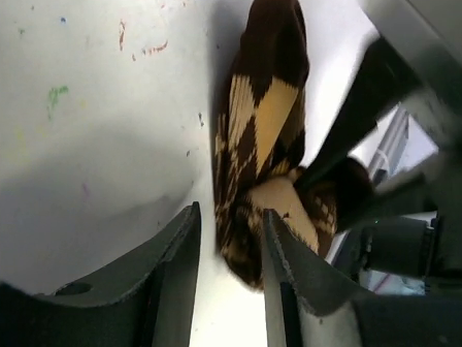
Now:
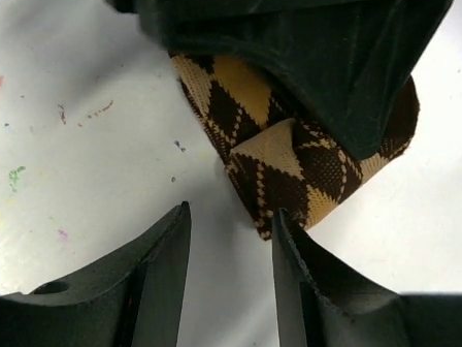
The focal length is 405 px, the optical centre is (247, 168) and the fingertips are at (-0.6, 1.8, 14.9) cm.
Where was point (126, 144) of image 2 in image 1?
[164, 99]
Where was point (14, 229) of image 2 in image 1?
[39, 169]
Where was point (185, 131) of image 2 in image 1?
[208, 104]
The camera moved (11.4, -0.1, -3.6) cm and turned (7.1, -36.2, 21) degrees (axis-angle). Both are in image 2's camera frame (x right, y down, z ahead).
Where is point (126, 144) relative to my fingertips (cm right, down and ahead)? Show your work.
Same point in image 1: (164, 99)
Lens distortion: small
With the camera's turn undone = (164, 99) rotated by (-7.1, 36.2, -21) degrees = (414, 134)
Shift in x = 414 - 126 = 288 px
Pixels from centre = 414 - 247 = 167 px
Depth = (focal length · move right - pixels from centre · move ahead) / shift = (405 · 11.4 - 167 · (-3.6)) / 288 = (4617 - (-601.2)) / 288 = 5218.2 / 288 = 18.1 cm
Right of the camera = (x - centre x) · depth / focal length = (126 - 247) · 18.1 / 405 = -5.4 cm
Down from the camera = (y - centre y) · depth / focal length = (144 - 168) · 18.1 / 405 = -1.1 cm
From the fingertips = (right, down, depth) - fingertips = (-5.4, -1.1, 18.1) - (-0.6, 1.8, 14.9) = (-4.8, -2.9, 3.2) cm
Between the fingers? no
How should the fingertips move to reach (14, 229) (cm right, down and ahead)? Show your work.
Same point in image 1: (39, 169)
Lens distortion: small
With the camera's turn undone = (39, 169) rotated by (-7.1, 36.2, -21) degrees = (327, 241)
Shift in x = 327 - 14 = 313 px
Pixels from centre = 327 - 247 = 80 px
Depth = (focal length · move right - pixels from centre · move ahead) / shift = (405 · 11.4 - 80 · (-3.6)) / 313 = (4617 - (-288)) / 313 = 4905 / 313 = 15.7 cm
Right of the camera = (x - centre x) · depth / focal length = (14 - 247) · 15.7 / 405 = -9.0 cm
Down from the camera = (y - centre y) · depth / focal length = (229 - 168) · 15.7 / 405 = 2.4 cm
From the fingertips = (right, down, depth) - fingertips = (-9.0, 2.4, 15.7) - (-0.6, 1.8, 14.9) = (-8.4, 0.6, 0.8) cm
Between the fingers? no
